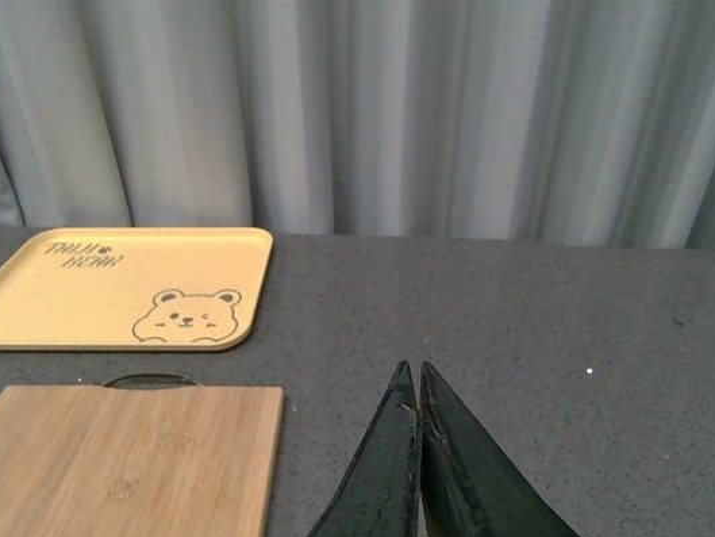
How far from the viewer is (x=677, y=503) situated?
15.10 inches

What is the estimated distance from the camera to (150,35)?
565mm

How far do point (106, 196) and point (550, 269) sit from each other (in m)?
0.564

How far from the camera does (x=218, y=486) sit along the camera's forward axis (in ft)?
1.219

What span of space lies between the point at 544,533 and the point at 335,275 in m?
0.576

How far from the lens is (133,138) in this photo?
64.7 cm

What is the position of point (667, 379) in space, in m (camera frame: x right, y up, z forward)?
(0.280, -0.100, 0.487)

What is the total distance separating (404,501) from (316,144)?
1.992ft

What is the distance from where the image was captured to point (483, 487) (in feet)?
0.226

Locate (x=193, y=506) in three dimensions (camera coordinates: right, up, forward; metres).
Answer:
(-0.108, -0.158, 0.358)

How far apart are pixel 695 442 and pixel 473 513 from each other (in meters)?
0.456

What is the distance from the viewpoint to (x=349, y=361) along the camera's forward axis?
0.505 metres

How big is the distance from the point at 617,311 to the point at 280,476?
1.285 feet

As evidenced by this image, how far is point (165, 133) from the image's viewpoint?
63.0 cm

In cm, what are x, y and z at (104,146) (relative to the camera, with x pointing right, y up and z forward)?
(-30.9, 14.9, 65.0)

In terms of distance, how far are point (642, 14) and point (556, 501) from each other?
48.3 cm

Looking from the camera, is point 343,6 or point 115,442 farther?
point 343,6

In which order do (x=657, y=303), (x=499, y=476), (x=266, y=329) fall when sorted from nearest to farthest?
(x=499, y=476), (x=266, y=329), (x=657, y=303)

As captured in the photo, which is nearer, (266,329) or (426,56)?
(266,329)

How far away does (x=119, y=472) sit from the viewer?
388 millimetres

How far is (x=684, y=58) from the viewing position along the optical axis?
1.954 ft

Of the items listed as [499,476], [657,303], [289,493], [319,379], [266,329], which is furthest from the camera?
[657,303]

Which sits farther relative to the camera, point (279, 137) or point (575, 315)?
point (279, 137)
